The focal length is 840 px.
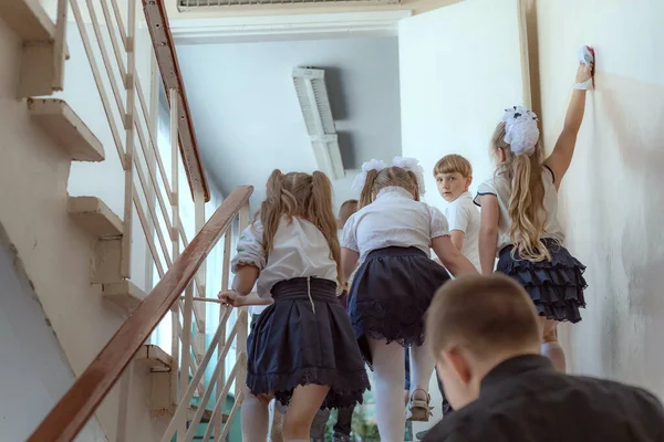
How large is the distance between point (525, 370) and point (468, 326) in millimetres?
111

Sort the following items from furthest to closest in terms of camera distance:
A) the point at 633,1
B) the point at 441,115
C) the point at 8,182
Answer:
1. the point at 441,115
2. the point at 633,1
3. the point at 8,182

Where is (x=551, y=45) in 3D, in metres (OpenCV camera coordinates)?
(1.11, -0.88, 4.22)

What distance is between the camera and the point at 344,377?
102 inches

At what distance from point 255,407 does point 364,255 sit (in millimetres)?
797

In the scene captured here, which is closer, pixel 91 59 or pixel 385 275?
pixel 91 59

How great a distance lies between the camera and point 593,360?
3490 millimetres

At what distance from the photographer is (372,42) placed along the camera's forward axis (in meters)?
6.28

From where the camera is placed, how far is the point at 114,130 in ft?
8.05

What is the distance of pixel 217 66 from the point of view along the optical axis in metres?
6.71

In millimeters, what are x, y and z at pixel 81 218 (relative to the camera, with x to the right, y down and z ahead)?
(-669, -7, 2236)

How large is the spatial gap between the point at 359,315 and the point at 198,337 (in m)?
0.65

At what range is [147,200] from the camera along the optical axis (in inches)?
110

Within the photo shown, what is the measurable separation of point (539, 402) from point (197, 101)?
6524mm

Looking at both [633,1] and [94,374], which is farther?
[633,1]

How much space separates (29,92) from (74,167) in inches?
100

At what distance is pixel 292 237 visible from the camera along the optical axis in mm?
2756

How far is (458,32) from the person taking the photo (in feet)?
15.1

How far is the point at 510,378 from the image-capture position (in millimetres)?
1211

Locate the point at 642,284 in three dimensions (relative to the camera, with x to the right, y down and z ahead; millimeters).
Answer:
(1067, 219, 2881)

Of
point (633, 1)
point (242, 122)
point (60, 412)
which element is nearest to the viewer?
point (60, 412)

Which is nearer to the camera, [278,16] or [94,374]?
[94,374]

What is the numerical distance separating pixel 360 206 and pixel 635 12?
50.0 inches
